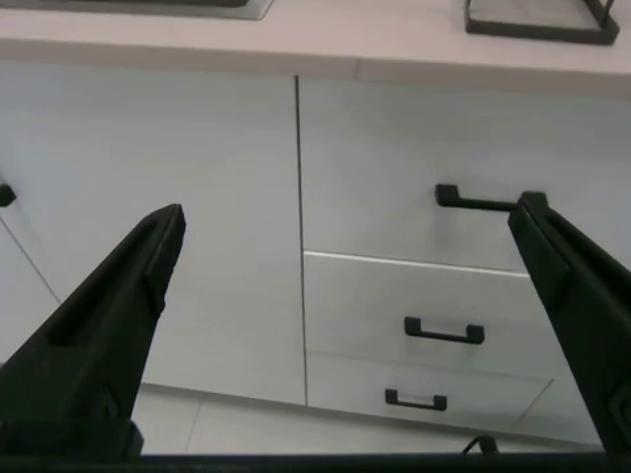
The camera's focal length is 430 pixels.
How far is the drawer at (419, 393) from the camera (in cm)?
70.2
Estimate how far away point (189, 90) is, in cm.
39.5
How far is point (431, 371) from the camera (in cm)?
65.6
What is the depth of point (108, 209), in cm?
51.1
